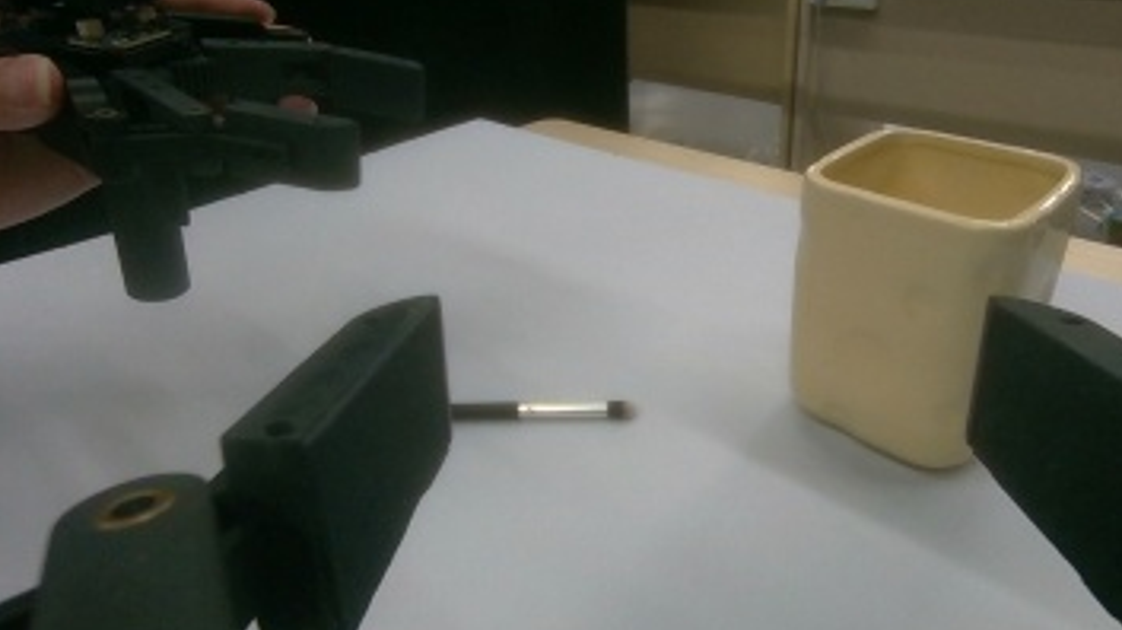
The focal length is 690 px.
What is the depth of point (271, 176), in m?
0.222
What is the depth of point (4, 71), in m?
0.216
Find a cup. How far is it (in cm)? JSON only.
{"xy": [939, 214], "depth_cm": 22.5}
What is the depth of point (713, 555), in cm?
24.9
